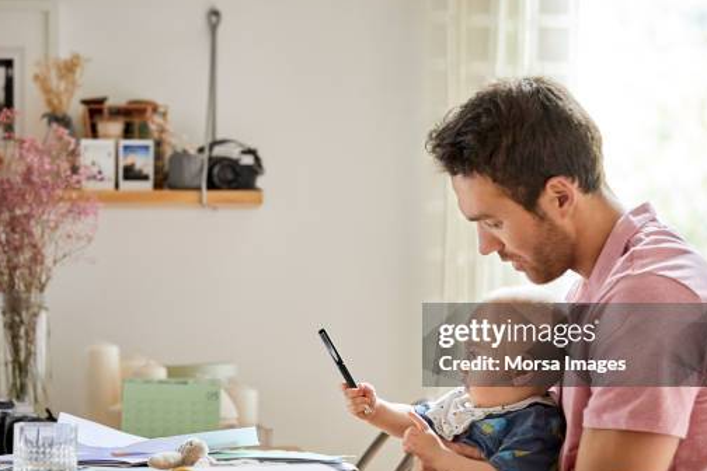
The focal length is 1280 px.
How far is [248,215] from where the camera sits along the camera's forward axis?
415 cm

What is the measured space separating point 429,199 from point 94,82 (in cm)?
113

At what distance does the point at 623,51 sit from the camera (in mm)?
3771

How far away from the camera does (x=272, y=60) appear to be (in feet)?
13.7

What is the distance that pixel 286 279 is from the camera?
416cm

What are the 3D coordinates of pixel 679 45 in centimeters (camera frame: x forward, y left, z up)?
(367, -93, 54)

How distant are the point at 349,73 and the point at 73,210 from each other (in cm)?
106

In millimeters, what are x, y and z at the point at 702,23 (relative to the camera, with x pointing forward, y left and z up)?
(3623, -980, 597)

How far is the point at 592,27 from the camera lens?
12.5ft

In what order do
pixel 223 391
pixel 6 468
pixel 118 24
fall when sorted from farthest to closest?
pixel 118 24 → pixel 223 391 → pixel 6 468

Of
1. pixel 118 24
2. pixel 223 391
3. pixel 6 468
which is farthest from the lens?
pixel 118 24

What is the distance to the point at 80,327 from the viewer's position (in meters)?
4.07

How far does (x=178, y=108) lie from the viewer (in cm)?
411

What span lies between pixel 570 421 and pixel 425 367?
1.94 metres

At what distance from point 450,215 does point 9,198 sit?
132cm

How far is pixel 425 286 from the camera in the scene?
13.6ft

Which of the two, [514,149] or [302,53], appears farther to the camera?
[302,53]

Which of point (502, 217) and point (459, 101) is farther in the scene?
point (459, 101)

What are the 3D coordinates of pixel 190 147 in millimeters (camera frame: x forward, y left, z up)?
(4109, 523, 281)

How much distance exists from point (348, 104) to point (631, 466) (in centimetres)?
247

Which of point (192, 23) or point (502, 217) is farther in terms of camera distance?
point (192, 23)

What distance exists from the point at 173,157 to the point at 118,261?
383 millimetres

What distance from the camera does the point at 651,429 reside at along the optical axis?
6.17 ft
